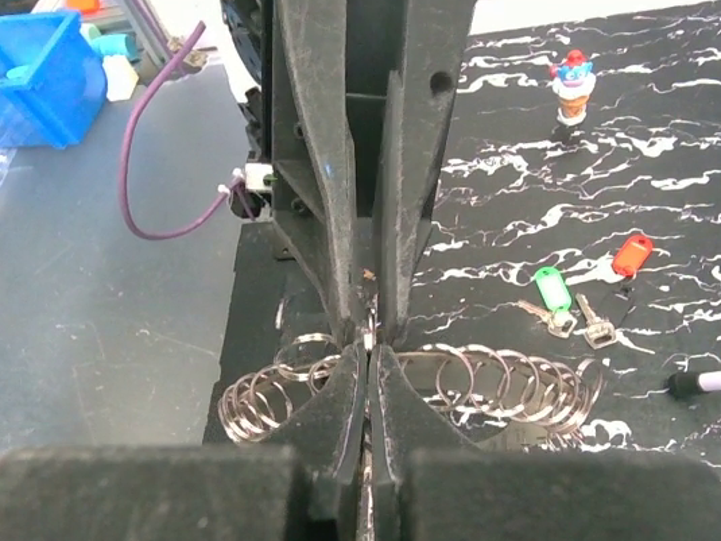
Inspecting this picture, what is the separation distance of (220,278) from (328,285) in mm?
423

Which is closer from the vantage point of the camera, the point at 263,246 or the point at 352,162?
the point at 352,162

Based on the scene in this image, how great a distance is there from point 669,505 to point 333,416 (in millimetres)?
67

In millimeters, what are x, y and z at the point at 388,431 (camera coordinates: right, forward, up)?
(5, 85, -26)

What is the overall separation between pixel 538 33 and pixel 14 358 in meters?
0.728

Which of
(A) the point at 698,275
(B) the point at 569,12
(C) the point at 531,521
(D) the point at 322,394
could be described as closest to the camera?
(C) the point at 531,521

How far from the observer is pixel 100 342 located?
550 millimetres

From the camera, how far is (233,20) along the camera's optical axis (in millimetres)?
312

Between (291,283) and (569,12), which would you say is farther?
(569,12)

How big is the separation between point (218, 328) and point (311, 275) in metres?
0.371

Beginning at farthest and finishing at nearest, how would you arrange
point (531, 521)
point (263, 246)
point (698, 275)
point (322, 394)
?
point (263, 246), point (698, 275), point (322, 394), point (531, 521)

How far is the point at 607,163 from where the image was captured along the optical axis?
0.542 m

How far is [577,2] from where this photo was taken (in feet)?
2.283

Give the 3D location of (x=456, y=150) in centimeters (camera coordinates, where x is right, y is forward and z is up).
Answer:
(10.8, 59.6, 13.5)

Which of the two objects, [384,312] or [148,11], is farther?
[148,11]

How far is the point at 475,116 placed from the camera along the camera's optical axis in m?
0.619

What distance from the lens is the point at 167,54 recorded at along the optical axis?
79.1 centimetres

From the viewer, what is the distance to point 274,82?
18.7cm

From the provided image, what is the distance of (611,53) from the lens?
63.3 cm

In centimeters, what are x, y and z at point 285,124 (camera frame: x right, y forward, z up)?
(-2.7, 19.1, 5.2)

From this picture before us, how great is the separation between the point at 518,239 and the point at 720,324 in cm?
18.5

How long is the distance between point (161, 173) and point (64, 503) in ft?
2.310

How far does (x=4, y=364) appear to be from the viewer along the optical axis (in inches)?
22.06
